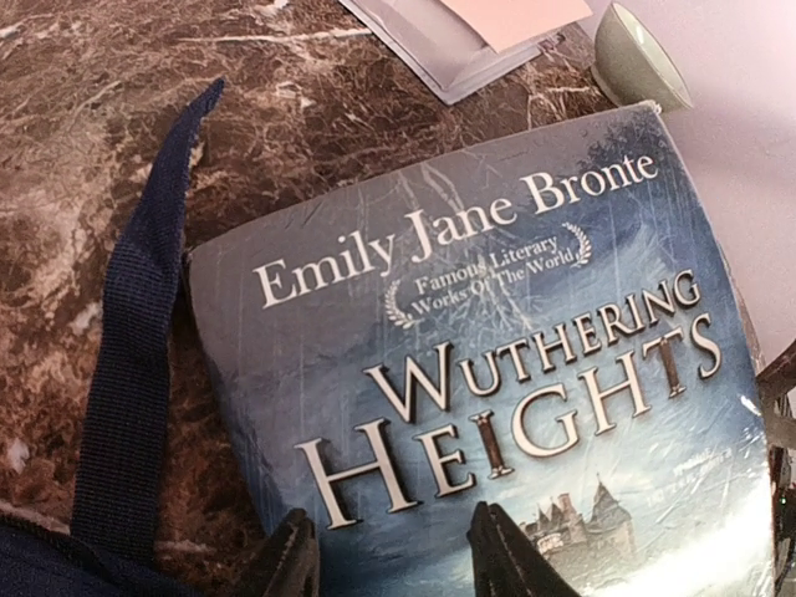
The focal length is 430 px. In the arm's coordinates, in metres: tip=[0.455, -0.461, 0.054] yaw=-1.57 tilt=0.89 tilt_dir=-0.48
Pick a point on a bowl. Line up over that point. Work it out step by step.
Bowl: at (641, 56)
Going straight down, the gripper lands at: (395, 525)
Offset right in the picture ≈ 0.213 m
Offset up in the picture ≈ 0.284 m
Picture right, in the arm's axes = (cos(yaw), sin(yaw)) = (cos(-1.57), sin(-1.57)) = (0.001, -1.000)
Picture up, in the arm's axes = (-sin(yaw), cos(yaw)) = (1.000, 0.001)
Move = offset right * picture right + offset up * picture up = 0.213 * (0.001, -1.000) + 0.284 * (1.000, 0.001) = (0.284, -0.213) m
Goal = tip + move = (0.455, -0.461) + (0.284, -0.213) = (0.739, -0.674) m
Length of the move = sqrt(0.284^2 + (-0.213)^2) = 0.355 m
Lined up to begin with (within 0.02 m)? 0.355 >= 0.02, so no
